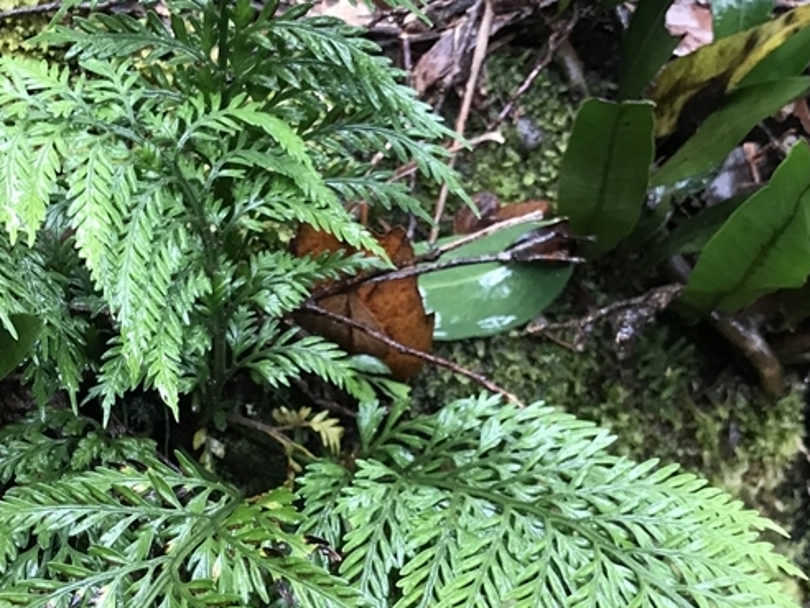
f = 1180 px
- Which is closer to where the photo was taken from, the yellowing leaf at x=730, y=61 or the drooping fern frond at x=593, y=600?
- The drooping fern frond
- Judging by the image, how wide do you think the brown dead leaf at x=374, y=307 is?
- 4.4 centimeters
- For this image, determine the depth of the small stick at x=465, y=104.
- 48.5 centimeters
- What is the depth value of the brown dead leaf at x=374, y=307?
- 44.7 centimeters
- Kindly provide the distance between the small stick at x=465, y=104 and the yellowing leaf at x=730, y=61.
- 10.3 centimeters
